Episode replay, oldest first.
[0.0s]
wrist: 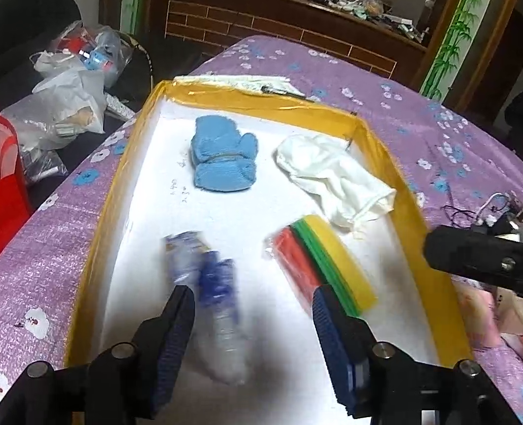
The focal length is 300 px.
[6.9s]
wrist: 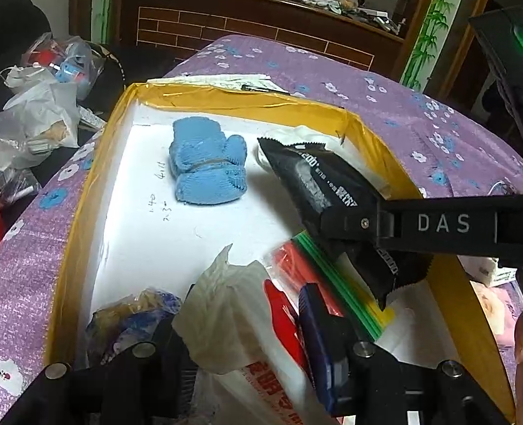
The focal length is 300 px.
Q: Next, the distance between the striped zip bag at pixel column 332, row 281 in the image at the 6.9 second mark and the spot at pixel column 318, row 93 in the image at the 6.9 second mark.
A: Around 35.4 cm
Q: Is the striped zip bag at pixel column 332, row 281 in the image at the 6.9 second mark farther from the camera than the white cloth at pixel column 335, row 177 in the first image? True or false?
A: False
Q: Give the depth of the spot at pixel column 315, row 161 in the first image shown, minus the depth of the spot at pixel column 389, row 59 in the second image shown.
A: -81.2 cm
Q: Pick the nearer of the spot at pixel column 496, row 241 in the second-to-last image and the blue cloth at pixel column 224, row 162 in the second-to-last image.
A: The spot at pixel column 496, row 241 in the second-to-last image
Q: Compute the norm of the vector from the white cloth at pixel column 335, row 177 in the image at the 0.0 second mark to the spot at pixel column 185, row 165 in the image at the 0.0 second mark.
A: Around 12.9 cm
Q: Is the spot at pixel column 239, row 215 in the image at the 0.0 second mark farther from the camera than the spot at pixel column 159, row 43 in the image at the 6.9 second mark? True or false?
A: False
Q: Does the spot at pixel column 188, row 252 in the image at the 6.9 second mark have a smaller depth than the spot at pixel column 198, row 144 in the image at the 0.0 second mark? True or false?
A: True
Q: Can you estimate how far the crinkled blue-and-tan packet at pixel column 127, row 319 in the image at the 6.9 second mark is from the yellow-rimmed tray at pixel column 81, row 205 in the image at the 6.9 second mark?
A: Around 6.1 cm
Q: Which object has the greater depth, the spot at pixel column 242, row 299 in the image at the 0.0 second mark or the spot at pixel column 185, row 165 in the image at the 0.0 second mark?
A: The spot at pixel column 185, row 165 in the image at the 0.0 second mark
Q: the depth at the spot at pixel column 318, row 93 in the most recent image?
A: Around 43.7 cm
